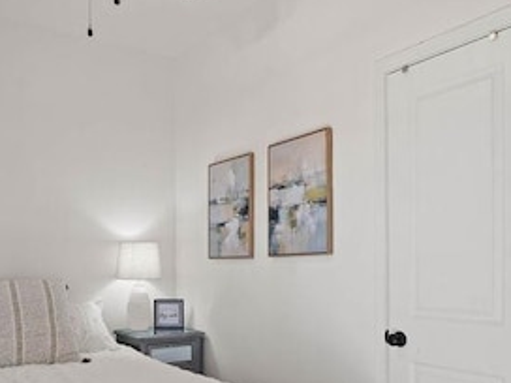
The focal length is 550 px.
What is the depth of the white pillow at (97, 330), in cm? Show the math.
Opposite edges: (85, 301), (98, 352)
Real size ≈ 30.7 cm
Apparent size = √((98 − 85)² + (352 − 301)²) = 53 px
Depth = focal length × real size / apparent size = 550 × 30.7 / 53 = 318.6 cm
